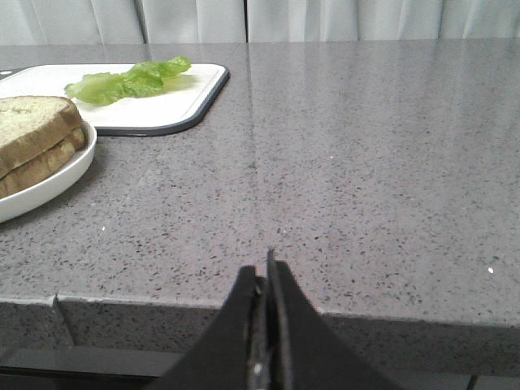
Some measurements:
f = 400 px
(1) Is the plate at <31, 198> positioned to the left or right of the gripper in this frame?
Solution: left
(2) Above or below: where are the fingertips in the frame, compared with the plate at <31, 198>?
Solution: below
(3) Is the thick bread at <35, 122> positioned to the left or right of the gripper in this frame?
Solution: left
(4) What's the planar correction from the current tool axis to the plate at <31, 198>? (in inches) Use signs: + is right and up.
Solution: -6.1, -1.2
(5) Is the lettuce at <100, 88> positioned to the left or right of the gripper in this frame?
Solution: left
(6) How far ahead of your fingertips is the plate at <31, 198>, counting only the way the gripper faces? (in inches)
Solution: 5.8
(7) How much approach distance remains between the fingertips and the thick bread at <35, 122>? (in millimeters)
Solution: 206
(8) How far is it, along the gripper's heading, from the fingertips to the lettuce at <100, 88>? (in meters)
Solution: 0.353
